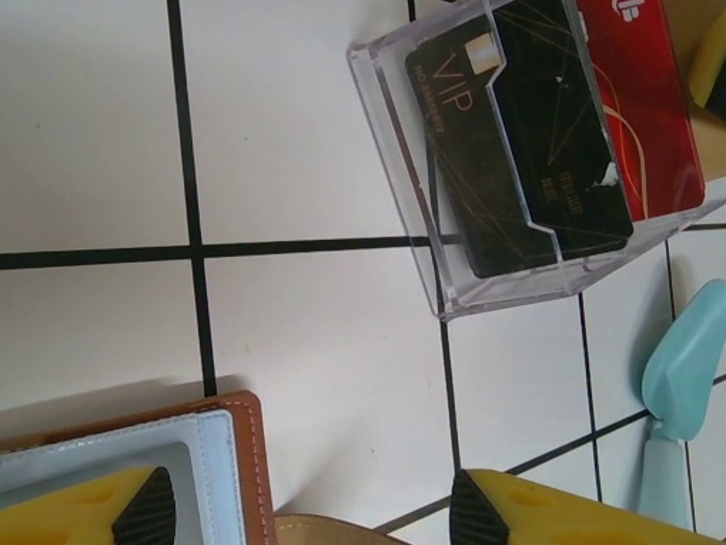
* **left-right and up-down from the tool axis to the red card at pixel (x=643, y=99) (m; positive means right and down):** [0.110, -0.046]
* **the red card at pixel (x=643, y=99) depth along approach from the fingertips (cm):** 12.5
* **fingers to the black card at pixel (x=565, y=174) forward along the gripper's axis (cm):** 10.8
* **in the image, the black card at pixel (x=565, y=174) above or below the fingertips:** above
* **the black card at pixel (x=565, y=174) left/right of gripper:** right
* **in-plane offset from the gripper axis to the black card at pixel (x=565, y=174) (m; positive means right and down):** [0.081, -0.025]
